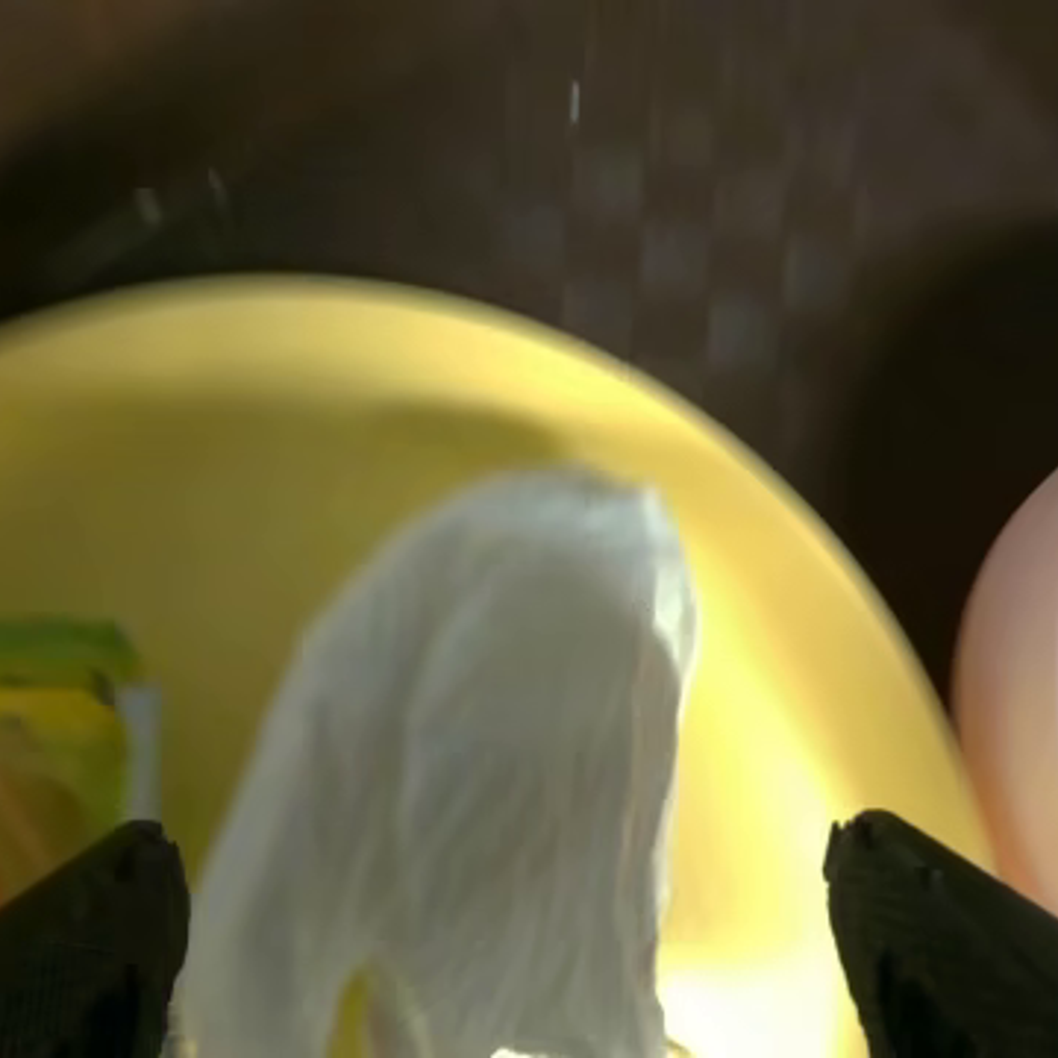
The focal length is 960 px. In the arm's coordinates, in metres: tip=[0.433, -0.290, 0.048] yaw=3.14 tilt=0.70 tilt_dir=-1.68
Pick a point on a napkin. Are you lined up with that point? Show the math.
Napkin: at (492, 706)
Spot straight below the gripper: (476, 853)
Error right in the picture: about 0.001 m
Error up in the picture: about 0.017 m
Picture right, in the arm's axes = (cos(yaw), sin(yaw)) = (cos(3.14), sin(3.14)) = (-1.000, 0.002)
Picture up, in the arm's axes = (-sin(yaw), cos(yaw)) = (-0.002, -1.000)
Move = error right * picture right + error up * picture up = 0.001 * (-1.000, 0.002) + 0.017 * (-0.002, -1.000) = (-0.001, -0.017) m
Goal = tip + move = (0.433, -0.290) + (-0.001, -0.017) = (0.432, -0.307) m
Length of the move = sqrt((-0.001)^2 + (-0.017)^2) = 0.017 m
Lined up (within 0.02 m)? 0.017 < 0.02, so yes
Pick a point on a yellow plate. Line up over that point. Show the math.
Yellow plate: at (142, 415)
Spot straight below the gripper: (476, 853)
Error right in the picture: about -0.048 m
Error up in the picture: about 0.059 m
Picture right, in the arm's axes = (cos(yaw), sin(yaw)) = (cos(3.14), sin(3.14)) = (-1.000, 0.002)
Picture up, in the arm's axes = (-sin(yaw), cos(yaw)) = (-0.002, -1.000)
Move = error right * picture right + error up * picture up = -0.048 * (-1.000, 0.002) + 0.059 * (-0.002, -1.000) = (0.048, -0.059) m
Goal = tip + move = (0.433, -0.290) + (0.048, -0.059) = (0.481, -0.349) m
Length of the move = sqrt(0.048^2 + (-0.059)^2) = 0.076 m
Lined up before moving (within 0.02 m)? 0.076 >= 0.02, so no
